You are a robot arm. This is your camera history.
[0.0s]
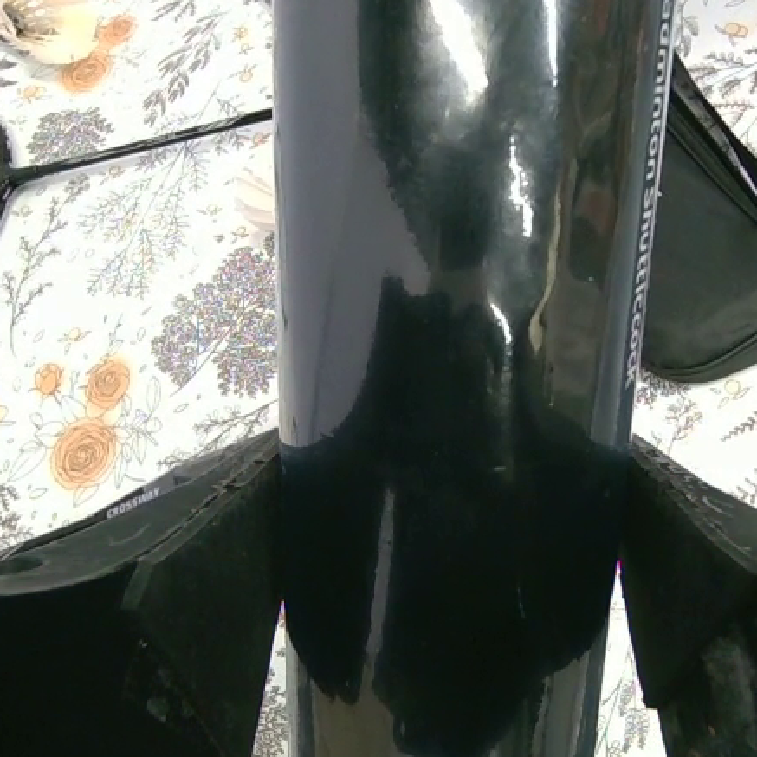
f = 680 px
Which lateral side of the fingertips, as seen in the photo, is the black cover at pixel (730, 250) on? right
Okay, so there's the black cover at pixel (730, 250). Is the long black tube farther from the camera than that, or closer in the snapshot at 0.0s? closer
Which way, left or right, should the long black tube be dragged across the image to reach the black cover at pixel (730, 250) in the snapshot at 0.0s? right
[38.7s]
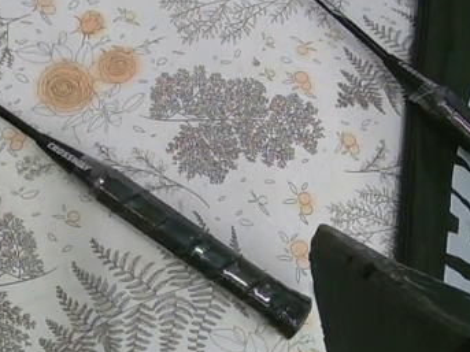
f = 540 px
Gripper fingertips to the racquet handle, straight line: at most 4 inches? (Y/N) N
